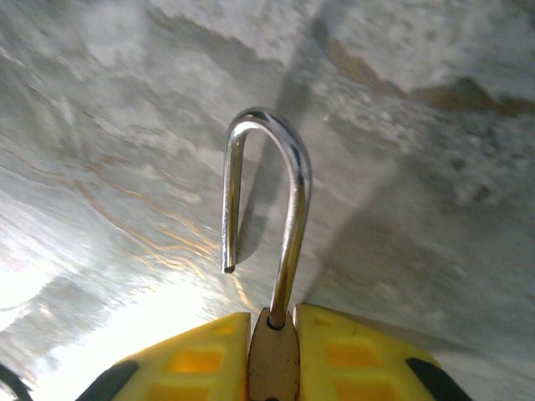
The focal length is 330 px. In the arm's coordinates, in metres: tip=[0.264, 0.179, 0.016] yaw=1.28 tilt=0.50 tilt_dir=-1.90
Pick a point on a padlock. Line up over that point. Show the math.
Padlock: at (272, 355)
Where the gripper would land: (280, 313)
Gap right in the image: about 0.008 m (as if seen from straight overhead; perspective puts the point's pixel left of the landing spot)
Gap up in the image: about 0.005 m (as if seen from straight overhead; perspective puts the point's pixel below the landing spot)
Image right, in the arm's axes = (cos(yaw), sin(yaw)) = (cos(1.28), sin(1.28)) = (0.287, 0.958)
Image up, in the arm's axes = (-sin(yaw), cos(yaw)) = (-0.958, 0.287)
Move = gap right * image right + gap up * image up = 0.008 * (0.287, 0.958) + 0.005 * (-0.958, 0.287) = (-0.002, 0.009) m
New position = tip + move = (0.264, 0.179) + (-0.002, 0.009) = (0.262, 0.188) m
Distance to move = sqrt((-0.002)^2 + 0.009^2) = 0.009 m
Lined up before moving (within 0.02 m)? 0.009 < 0.02, so yes
